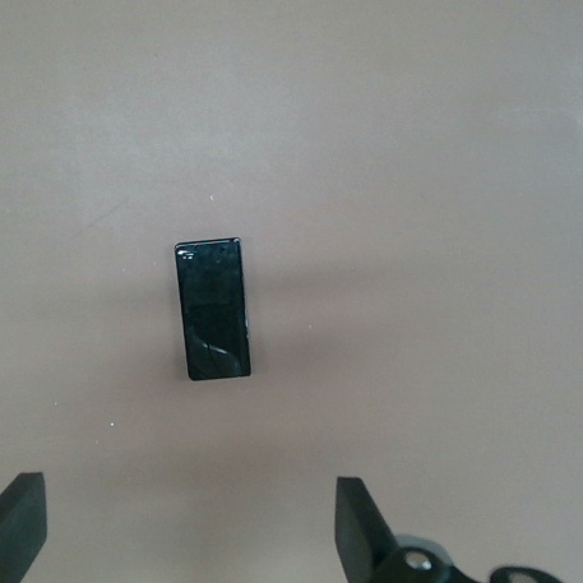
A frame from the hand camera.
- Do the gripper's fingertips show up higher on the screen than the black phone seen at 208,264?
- No.
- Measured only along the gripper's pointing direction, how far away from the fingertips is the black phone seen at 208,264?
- Looks like 0.384 m.
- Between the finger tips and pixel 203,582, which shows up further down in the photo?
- In the photo, pixel 203,582 appears further down.
